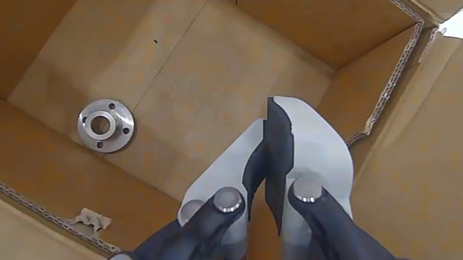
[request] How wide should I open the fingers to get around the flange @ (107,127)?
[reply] Approx. 5.7 cm
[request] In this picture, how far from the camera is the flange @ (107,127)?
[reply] Approx. 30.9 cm
